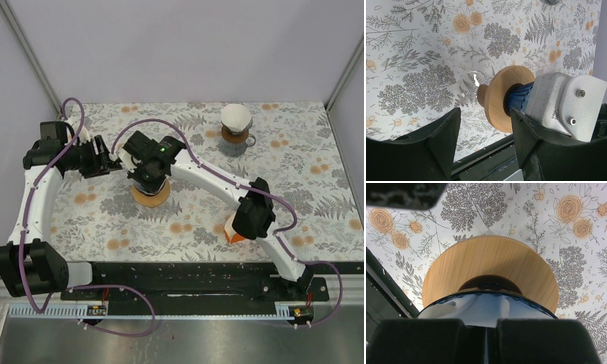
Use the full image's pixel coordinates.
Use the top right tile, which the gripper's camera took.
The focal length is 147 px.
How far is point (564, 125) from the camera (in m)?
0.10
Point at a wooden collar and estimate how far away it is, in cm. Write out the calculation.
Position in the image: (502, 98)
Endpoints: (489, 122), (514, 65)
Apparent span = √((514 − 489)² + (122 − 65)²) = 62 px
Actual span ≈ 10.3 cm
Distance from the camera = focal length × actual span ÷ apparent span = 147 × 10.3 ÷ 62 = 24.4 cm
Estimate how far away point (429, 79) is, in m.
0.31
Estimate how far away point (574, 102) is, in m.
0.10
